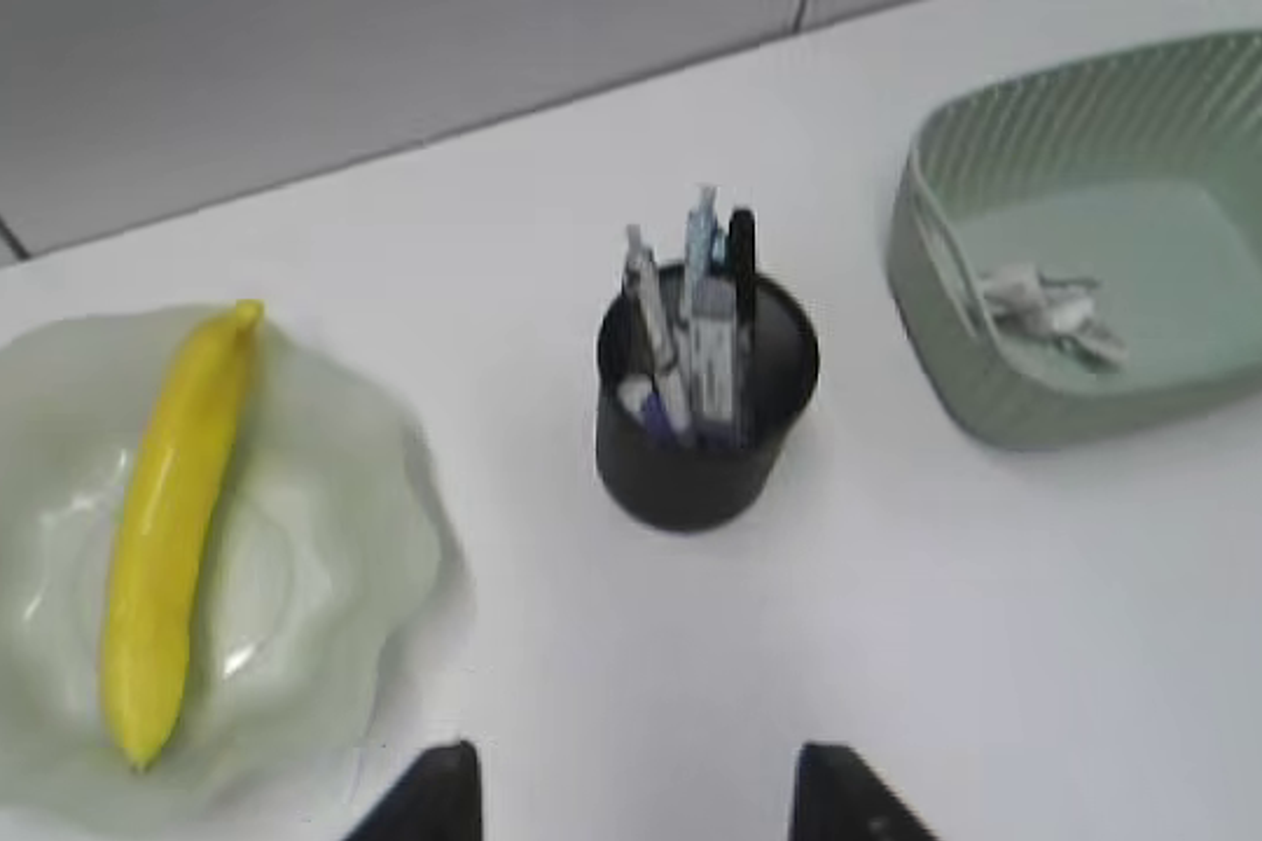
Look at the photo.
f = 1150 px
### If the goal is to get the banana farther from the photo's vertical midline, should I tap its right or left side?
right

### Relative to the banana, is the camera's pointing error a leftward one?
no

